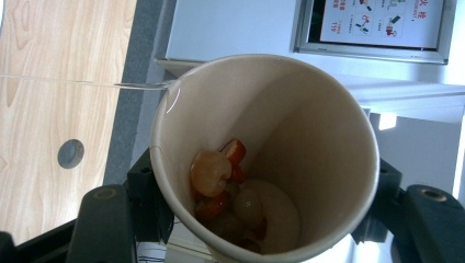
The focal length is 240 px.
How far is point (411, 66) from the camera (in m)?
1.278
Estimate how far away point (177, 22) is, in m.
1.613
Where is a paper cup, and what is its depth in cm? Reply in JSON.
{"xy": [260, 99], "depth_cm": 11.6}
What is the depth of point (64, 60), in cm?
35.2
